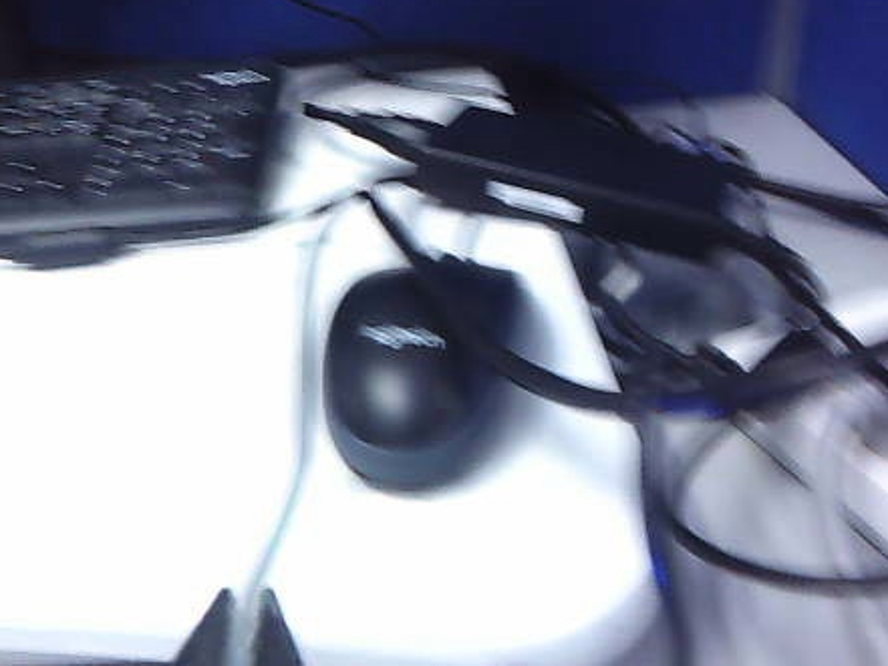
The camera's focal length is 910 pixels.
the power brick at <568, 170> side-to-side offset from the fingertips ... right 104 mm
the black mouse at <417, 375> offset left or right of the fingertips ... right 31 mm
forward gap from the gripper tips along the tool axis to the black mouse at <417, 375> ... 138 mm
forward distance from the fingertips along the tool axis to the power brick at <568, 170> ... 285 mm
